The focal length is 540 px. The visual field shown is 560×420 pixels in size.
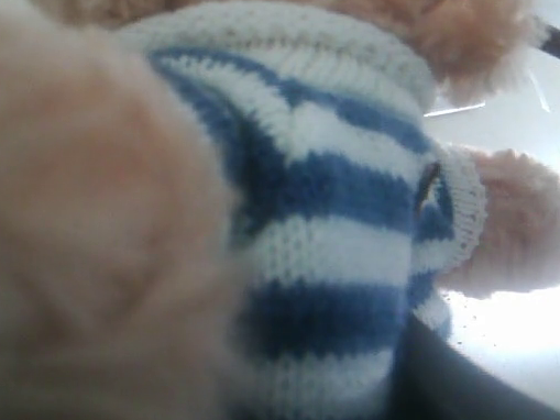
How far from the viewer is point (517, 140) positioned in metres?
0.781

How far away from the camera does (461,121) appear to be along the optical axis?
67.4 centimetres

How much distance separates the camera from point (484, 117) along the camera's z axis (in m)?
0.733

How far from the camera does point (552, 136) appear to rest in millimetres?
898

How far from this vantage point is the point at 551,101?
98.9 centimetres

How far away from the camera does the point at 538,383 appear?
21.90 inches
